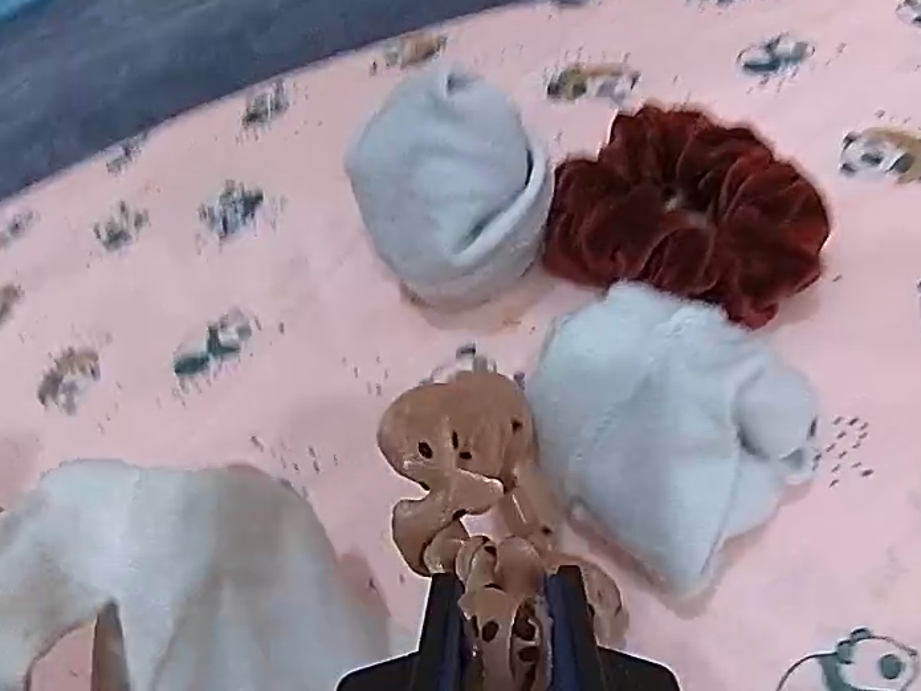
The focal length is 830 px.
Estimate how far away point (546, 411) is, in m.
0.166
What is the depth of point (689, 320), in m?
0.164
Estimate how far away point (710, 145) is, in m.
0.220
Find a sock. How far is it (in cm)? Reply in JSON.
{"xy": [448, 174], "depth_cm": 19.9}
